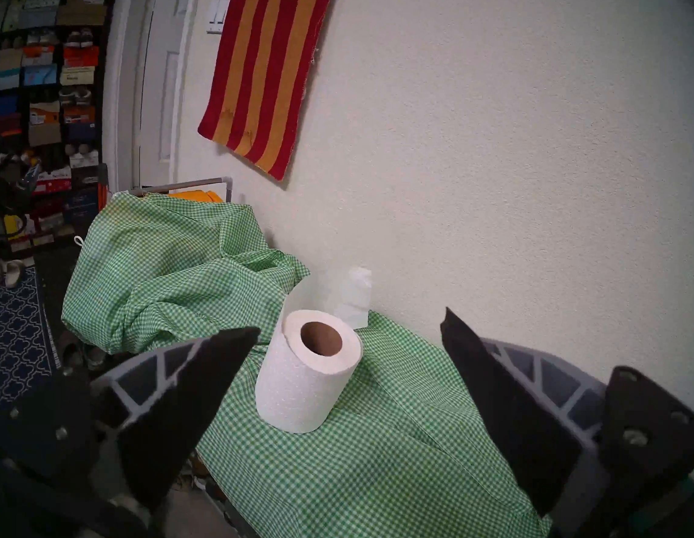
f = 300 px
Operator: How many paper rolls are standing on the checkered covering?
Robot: There is one paper roll standing on the checkered covering.
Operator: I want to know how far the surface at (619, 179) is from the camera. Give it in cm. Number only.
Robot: 30.4
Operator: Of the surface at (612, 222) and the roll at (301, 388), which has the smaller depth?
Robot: roll at (301, 388)
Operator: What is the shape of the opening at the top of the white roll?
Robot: Round
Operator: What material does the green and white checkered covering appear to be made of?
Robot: Woven fabric
